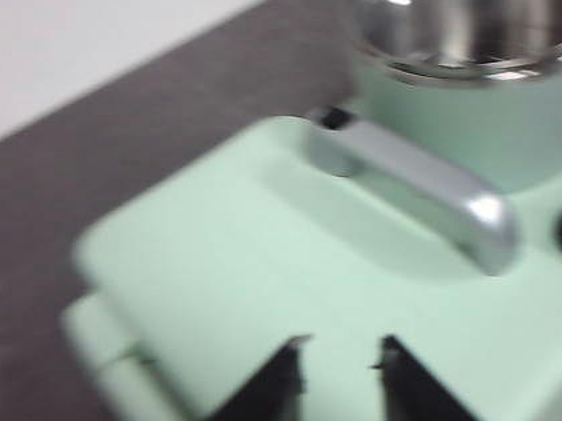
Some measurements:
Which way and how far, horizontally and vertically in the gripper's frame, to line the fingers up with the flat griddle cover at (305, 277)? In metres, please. left: 0.019, down: 0.069
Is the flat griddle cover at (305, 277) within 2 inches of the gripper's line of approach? No
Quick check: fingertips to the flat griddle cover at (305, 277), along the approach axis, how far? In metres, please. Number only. 0.172
